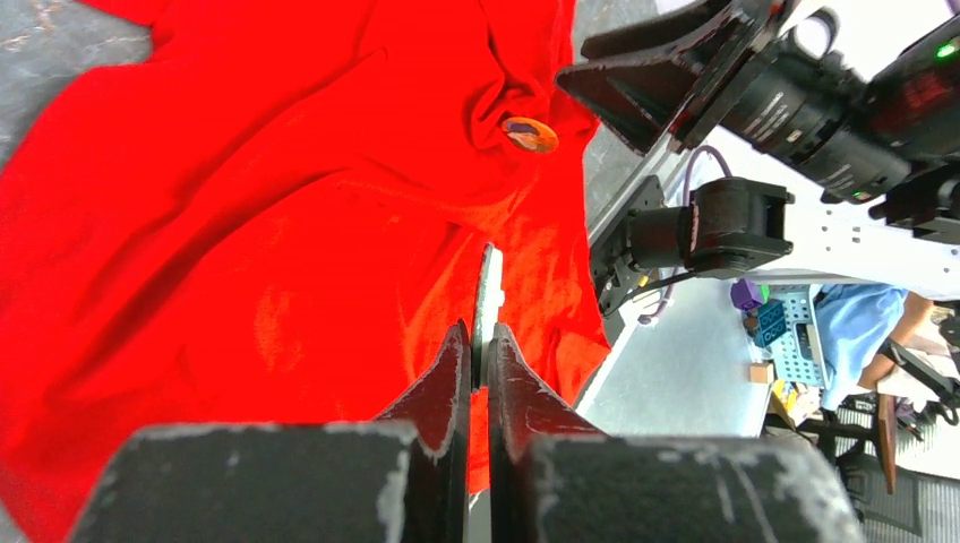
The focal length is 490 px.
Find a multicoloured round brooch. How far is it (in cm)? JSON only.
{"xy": [531, 135], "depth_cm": 35.4}
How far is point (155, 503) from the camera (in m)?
0.03
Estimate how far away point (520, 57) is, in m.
0.40
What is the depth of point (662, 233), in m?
0.49
